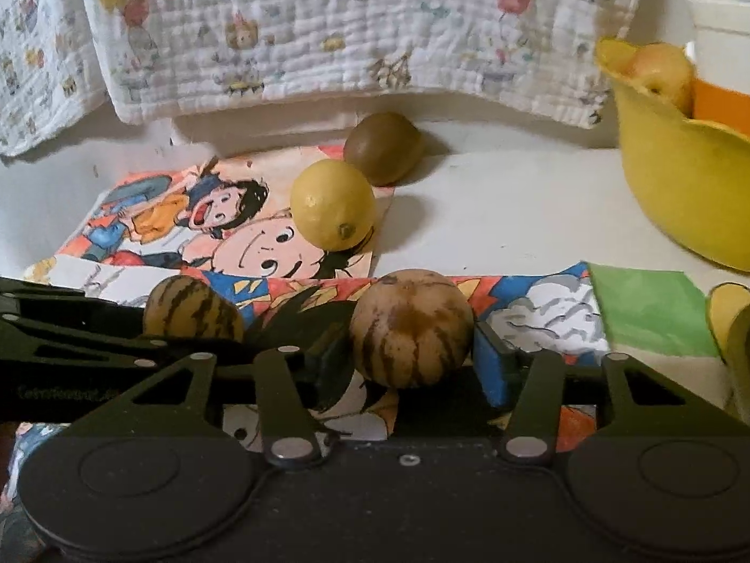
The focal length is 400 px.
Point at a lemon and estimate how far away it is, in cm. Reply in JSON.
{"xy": [332, 205], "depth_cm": 22.7}
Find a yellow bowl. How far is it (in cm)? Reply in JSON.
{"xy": [721, 199], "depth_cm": 14.9}
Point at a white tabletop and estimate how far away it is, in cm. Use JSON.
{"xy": [513, 210], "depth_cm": 26.4}
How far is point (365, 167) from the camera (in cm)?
29.9
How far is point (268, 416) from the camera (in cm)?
6.4
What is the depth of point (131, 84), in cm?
26.3
